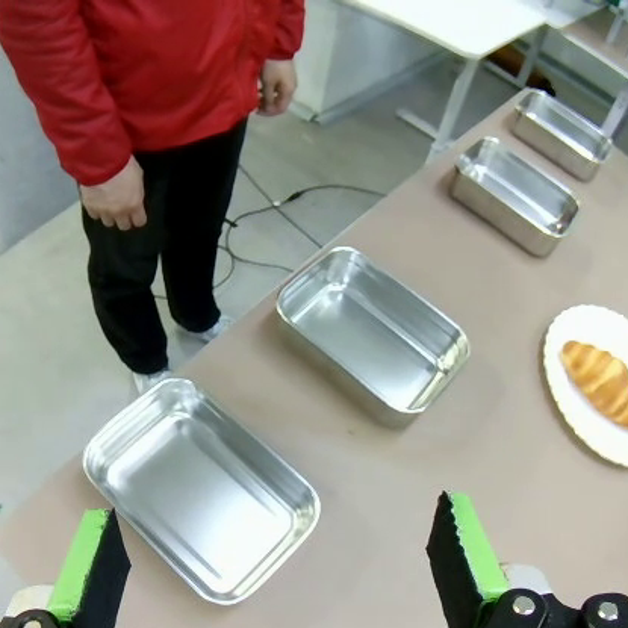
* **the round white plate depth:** 60.4 cm
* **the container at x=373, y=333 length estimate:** 19.0 cm
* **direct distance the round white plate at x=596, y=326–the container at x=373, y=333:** 31.8 cm
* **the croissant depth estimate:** 54.0 cm
